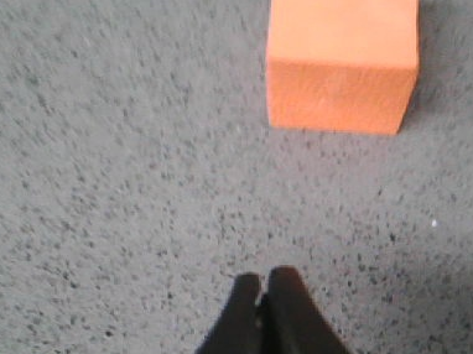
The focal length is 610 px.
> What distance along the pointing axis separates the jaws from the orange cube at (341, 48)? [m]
about 0.132 m
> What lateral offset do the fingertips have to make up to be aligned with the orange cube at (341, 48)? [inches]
right by 1.0 in
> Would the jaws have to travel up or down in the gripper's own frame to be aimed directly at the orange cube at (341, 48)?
up
